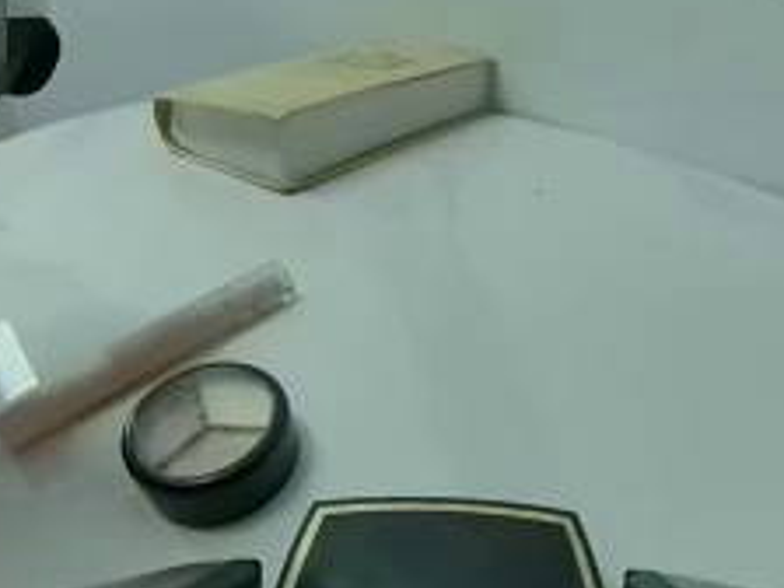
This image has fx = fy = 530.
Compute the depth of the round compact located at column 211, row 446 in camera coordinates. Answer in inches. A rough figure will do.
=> 5 in
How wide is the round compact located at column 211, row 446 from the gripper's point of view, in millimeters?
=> 47 mm
